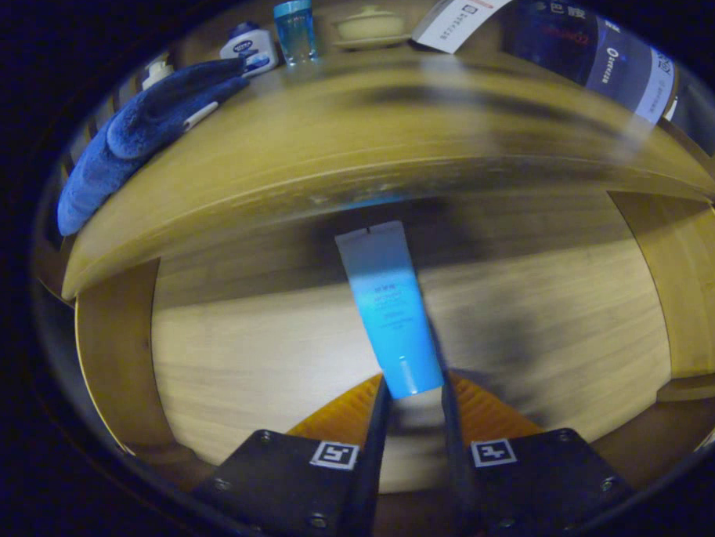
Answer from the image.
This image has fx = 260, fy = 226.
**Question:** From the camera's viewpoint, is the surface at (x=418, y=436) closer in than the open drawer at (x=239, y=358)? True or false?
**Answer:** true

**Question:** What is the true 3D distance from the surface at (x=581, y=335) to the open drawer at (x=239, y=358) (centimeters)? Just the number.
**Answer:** 24.2

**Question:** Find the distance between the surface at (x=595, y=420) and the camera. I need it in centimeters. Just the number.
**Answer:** 8.8

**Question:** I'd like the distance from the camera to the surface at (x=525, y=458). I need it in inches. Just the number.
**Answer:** 1.6

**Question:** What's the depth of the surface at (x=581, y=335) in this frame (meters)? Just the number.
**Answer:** 0.118

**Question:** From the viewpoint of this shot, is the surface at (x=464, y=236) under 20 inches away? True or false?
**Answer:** true

